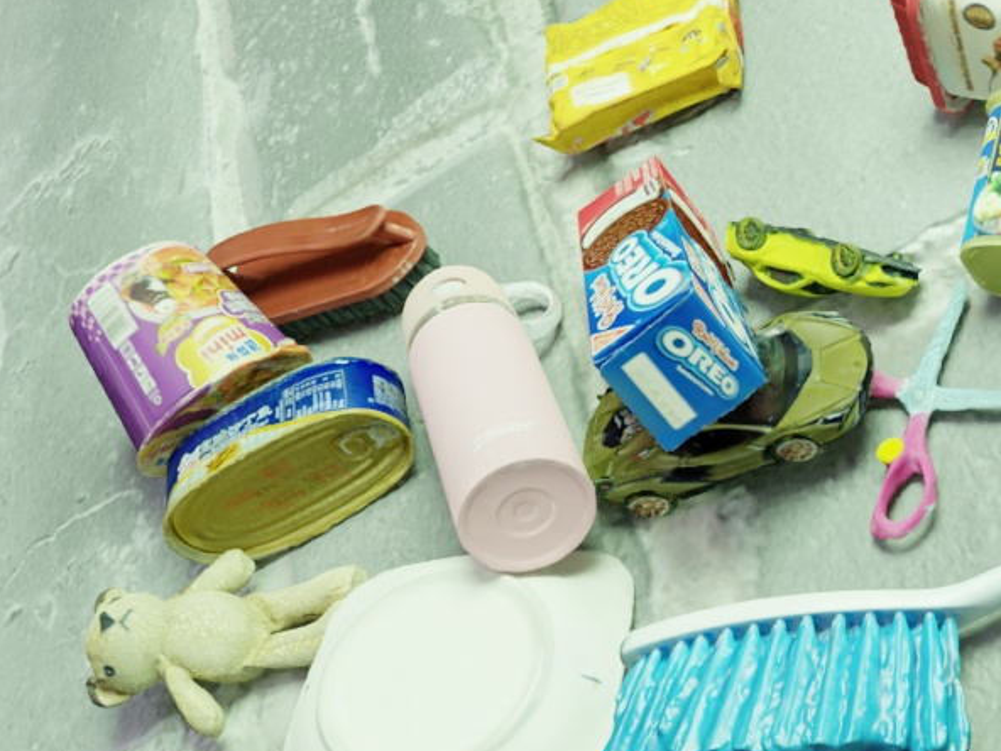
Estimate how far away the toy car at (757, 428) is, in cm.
72.4
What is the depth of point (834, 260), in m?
0.732
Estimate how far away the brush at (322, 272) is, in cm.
91.7
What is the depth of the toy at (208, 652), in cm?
80.1
